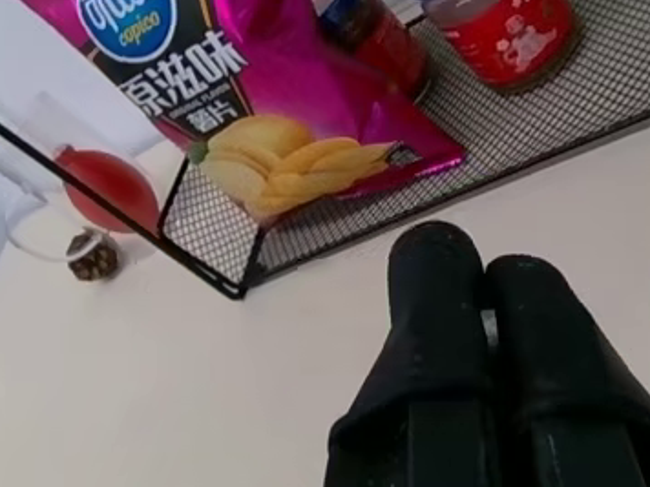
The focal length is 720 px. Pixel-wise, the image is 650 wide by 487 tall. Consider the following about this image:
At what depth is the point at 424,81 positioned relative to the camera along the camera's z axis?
41.1cm

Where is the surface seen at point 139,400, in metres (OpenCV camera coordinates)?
(-0.107, 0.092, 0.439)

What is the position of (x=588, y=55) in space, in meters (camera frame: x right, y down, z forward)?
(0.128, -0.092, 0.338)

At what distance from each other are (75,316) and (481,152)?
37.2 centimetres

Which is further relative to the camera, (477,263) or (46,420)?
(46,420)

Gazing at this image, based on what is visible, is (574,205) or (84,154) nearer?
(574,205)

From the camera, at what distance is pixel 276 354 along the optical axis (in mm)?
371

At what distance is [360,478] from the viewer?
0.065 meters

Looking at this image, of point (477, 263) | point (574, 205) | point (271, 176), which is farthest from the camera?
point (271, 176)

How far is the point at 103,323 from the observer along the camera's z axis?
542mm

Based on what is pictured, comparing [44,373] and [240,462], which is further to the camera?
[44,373]

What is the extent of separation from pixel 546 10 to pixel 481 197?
94 mm

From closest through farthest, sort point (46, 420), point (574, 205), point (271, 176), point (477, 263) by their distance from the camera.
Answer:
point (477, 263)
point (574, 205)
point (271, 176)
point (46, 420)

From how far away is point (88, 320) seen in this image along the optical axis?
0.565 m

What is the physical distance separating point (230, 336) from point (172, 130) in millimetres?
123

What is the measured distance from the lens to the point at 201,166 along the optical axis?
0.372 metres

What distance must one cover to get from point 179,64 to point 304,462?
0.587 ft

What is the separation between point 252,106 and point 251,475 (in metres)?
0.165

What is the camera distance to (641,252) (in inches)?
9.90

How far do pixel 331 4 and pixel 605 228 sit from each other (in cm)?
19.1

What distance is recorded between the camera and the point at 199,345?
1.406 feet

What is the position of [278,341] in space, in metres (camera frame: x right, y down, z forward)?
(-0.023, 0.050, 0.376)

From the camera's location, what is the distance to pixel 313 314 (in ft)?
1.210
